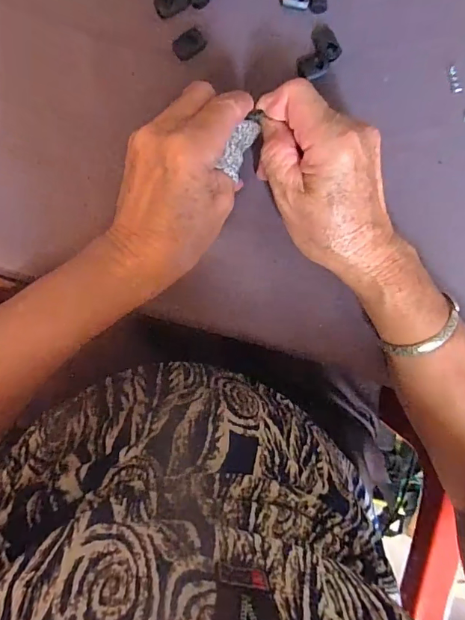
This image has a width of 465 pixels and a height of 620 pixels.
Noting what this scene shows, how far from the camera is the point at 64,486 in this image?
274mm

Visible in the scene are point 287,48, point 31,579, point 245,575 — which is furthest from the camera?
point 287,48

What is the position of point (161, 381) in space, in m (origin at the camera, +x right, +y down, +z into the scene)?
(-0.054, 0.054, 0.331)

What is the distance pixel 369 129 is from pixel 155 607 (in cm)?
26.1

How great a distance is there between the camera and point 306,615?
21.4 centimetres

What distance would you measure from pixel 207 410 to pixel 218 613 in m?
0.13

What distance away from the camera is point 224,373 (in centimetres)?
35.6

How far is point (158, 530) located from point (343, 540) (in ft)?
0.40

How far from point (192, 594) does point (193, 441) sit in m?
0.10

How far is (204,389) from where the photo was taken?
32.5 cm

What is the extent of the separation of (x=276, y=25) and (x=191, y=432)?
28.9cm

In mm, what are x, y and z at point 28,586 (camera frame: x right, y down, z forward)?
(-90, 121, 196)

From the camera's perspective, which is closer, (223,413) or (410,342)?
(410,342)

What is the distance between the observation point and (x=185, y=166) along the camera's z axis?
221 mm

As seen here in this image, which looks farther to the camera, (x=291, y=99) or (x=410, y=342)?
(x=410, y=342)

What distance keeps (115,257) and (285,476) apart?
0.18 m

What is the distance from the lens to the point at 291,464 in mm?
299

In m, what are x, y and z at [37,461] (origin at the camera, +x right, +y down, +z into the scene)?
(-0.138, 0.106, 0.308)

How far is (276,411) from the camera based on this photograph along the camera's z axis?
0.33 m

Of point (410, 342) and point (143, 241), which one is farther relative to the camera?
point (410, 342)

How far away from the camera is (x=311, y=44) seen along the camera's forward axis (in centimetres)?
29.5

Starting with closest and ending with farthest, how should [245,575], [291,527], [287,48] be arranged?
1. [245,575]
2. [291,527]
3. [287,48]

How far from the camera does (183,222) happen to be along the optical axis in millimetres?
235
